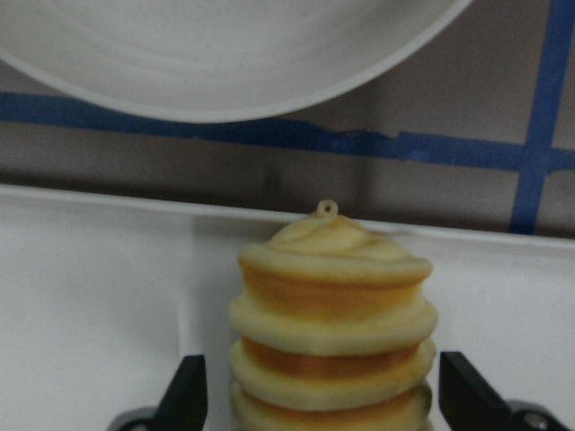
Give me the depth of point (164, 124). Roughly 5.7 in
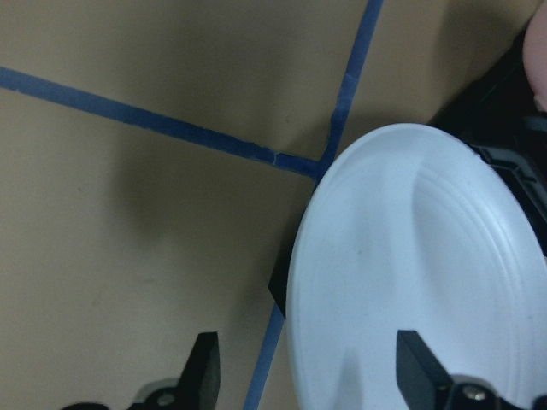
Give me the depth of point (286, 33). Roughly 8.7 in
